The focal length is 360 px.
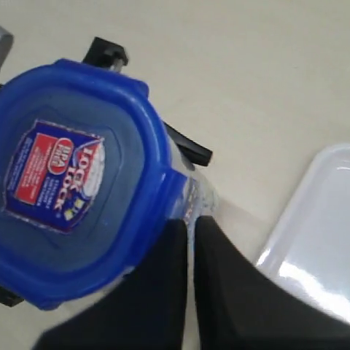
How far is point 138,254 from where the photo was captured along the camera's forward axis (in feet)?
0.373

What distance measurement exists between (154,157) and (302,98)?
256 mm

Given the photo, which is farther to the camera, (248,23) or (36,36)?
(36,36)

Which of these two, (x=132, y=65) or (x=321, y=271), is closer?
(x=321, y=271)

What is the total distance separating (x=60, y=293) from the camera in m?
0.114

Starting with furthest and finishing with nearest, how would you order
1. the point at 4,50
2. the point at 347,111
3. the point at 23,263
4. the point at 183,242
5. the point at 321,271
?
the point at 347,111
the point at 321,271
the point at 4,50
the point at 23,263
the point at 183,242

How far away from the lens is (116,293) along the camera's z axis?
0.072 m

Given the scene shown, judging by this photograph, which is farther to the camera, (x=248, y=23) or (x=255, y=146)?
(x=248, y=23)

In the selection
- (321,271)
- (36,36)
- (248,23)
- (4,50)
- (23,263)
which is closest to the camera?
(23,263)

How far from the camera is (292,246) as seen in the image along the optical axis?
0.293 m

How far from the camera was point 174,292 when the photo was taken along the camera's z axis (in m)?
0.073

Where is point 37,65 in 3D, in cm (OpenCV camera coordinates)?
(-15.3, -12.2, 39.7)

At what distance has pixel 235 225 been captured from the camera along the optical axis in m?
0.306

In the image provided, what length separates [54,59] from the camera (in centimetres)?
39.5

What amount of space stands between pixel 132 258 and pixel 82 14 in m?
0.372

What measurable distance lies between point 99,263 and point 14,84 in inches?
2.80

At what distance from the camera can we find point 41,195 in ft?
0.394

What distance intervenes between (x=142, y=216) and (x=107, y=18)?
348 millimetres

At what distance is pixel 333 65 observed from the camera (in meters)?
0.331

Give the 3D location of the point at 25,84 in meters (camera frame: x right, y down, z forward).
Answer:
(-0.054, -0.033, 0.128)

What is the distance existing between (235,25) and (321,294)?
262 millimetres

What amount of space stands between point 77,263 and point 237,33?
0.313 meters

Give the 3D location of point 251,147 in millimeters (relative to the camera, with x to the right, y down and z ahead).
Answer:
(69, -25, 323)
